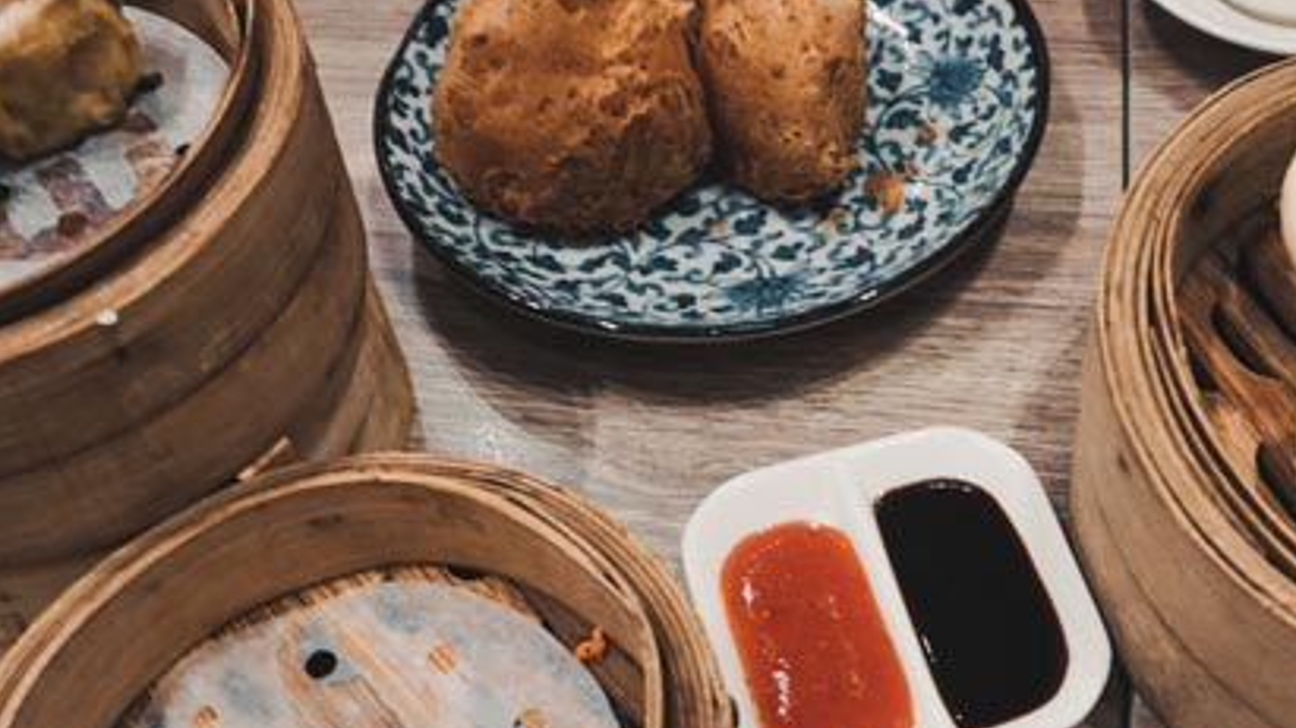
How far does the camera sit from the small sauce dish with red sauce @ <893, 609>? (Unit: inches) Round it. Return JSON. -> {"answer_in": 17}
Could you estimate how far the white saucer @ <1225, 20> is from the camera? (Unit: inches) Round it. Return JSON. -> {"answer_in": 22}
